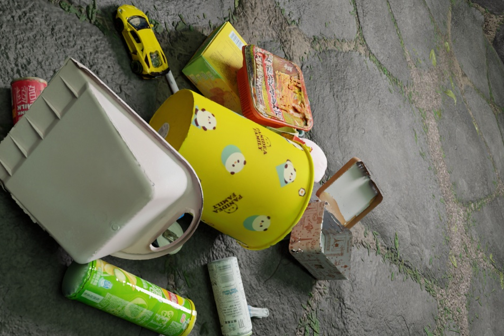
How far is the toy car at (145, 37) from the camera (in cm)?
92.7
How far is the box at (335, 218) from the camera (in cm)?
113.8
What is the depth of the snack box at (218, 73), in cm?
105.9
